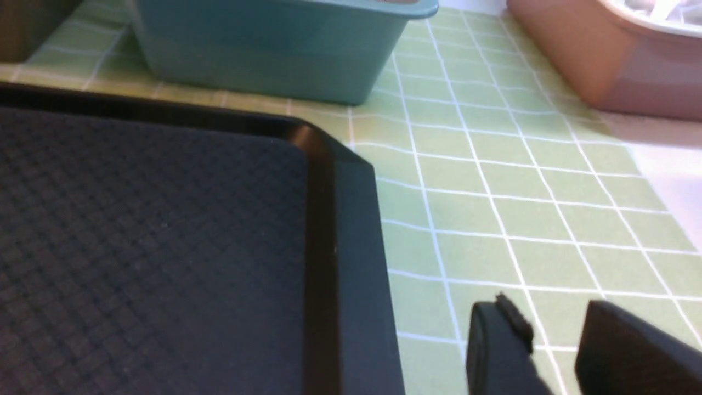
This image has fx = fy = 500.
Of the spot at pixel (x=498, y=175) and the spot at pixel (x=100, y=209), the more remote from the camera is the spot at pixel (x=498, y=175).
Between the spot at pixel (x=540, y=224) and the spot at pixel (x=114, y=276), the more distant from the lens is the spot at pixel (x=540, y=224).
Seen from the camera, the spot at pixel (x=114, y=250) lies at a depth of 0.261 m.
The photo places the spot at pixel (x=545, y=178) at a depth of 0.387 m.
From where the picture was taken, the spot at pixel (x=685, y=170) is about 0.429 m away.
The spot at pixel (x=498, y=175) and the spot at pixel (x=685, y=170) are 0.181 m apart.
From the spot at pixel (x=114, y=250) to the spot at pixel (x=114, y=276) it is 0.017 m.
